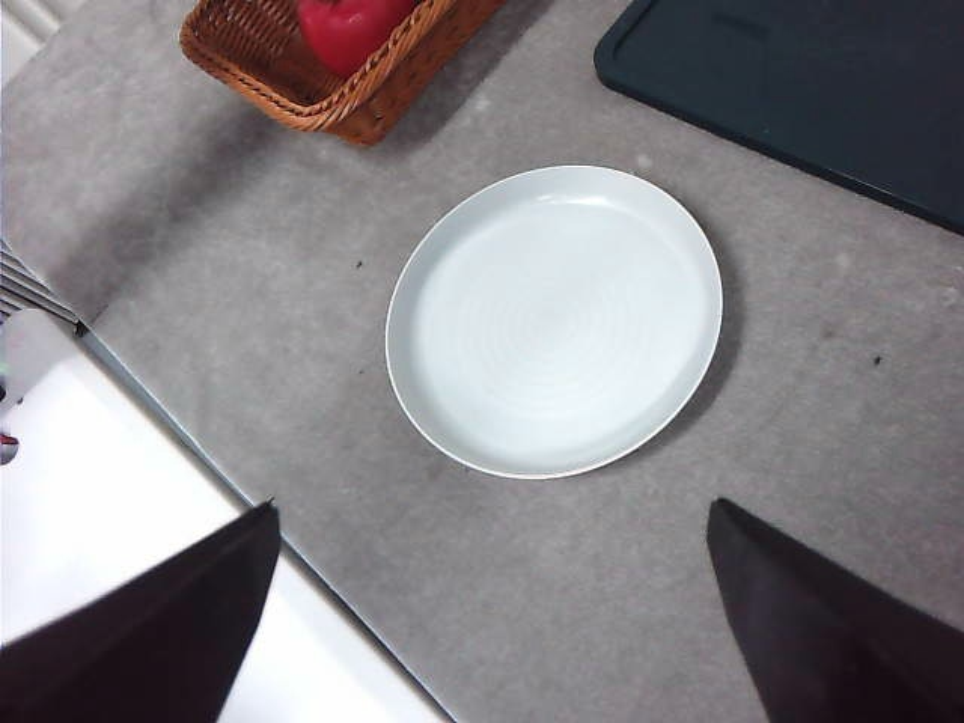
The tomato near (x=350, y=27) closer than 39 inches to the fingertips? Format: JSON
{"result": true}

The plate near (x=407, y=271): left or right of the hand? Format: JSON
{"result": "left"}

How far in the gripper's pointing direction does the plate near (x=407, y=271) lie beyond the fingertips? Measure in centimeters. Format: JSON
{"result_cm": 29.3}

